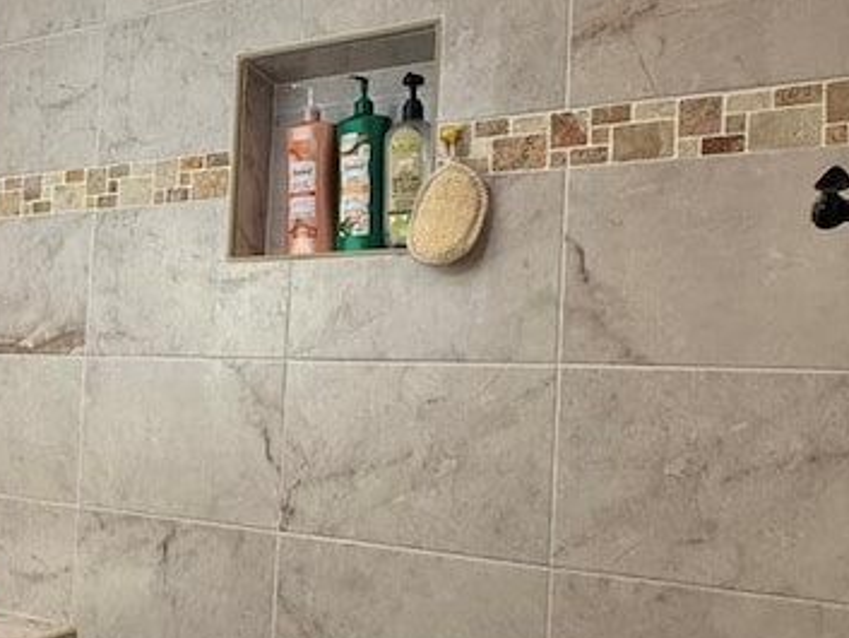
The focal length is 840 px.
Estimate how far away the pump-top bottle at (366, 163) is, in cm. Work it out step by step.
Edges: (364, 76), (357, 251)
Physical size ≈ 29.6 cm
Apparent size = √((364 - 357)² + (251 - 76)²) = 175 px
Distance from the camera = focal length · physical size / apparent size = 840 · 29.6 / 175 = 142.1 cm
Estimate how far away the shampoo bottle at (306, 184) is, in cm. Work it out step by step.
Edges: (311, 91), (311, 256)
Physical size ≈ 29.0 cm
Apparent size = 256 - 91 = 165 px
Distance from the camera = focal length · physical size / apparent size = 840 · 29.0 / 165 = 147.6 cm
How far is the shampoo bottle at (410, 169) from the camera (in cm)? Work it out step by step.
Edges: (413, 71), (402, 248)
Physical size ≈ 29.6 cm
Apparent size = √((413 - 402)² + (248 - 71)²) = 177 px
Distance from the camera = focal length · physical size / apparent size = 840 · 29.6 / 177 = 140.5 cm
